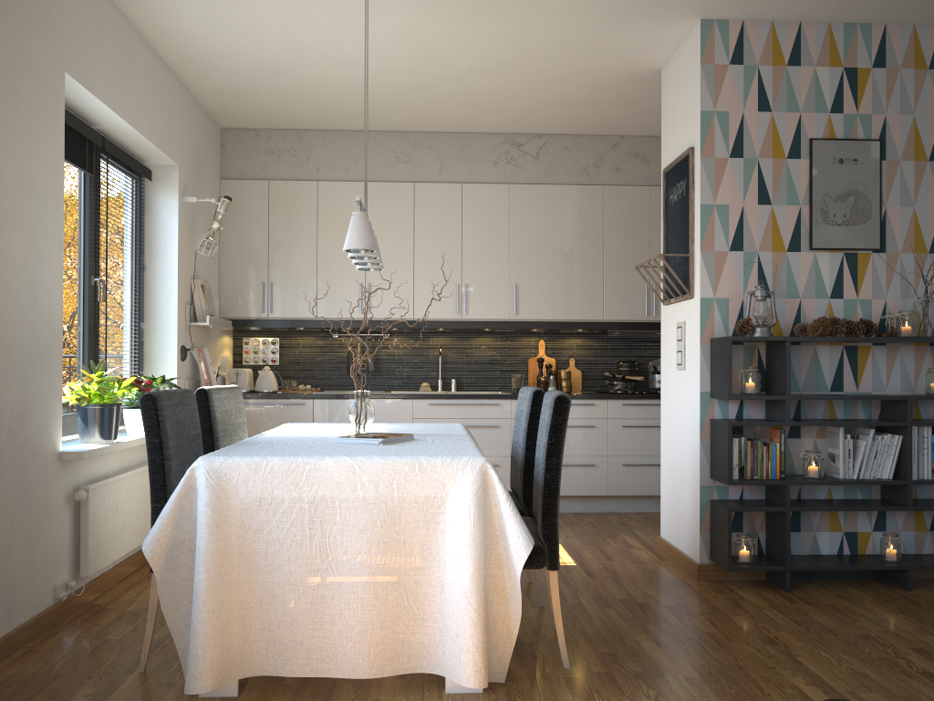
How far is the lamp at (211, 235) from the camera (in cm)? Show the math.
Opposite edges: (209, 198), (209, 257)
Actual size ≈ 36.9 cm
Size in the image = 257 - 198 = 59 px
Focal length ≈ 810 px
Distance from the camera = focal length * actual size / size in the image = 810 * 36.9 / 59 = 506.6 cm
